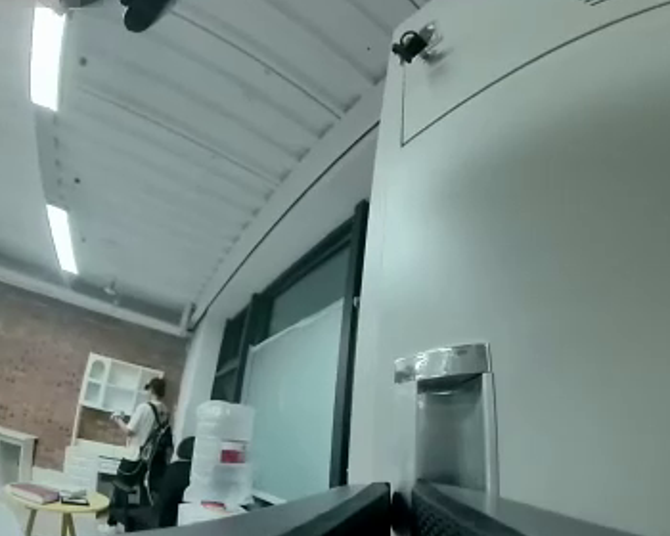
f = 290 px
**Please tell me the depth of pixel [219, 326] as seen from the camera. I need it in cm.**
352.8 cm

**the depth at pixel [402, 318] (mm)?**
137 mm

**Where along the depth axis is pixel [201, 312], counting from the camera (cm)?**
358.3 cm

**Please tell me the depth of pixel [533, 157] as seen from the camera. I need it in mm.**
121 mm

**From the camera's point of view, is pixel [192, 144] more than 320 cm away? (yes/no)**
No

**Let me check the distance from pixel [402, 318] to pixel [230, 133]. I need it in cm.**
209.0 cm

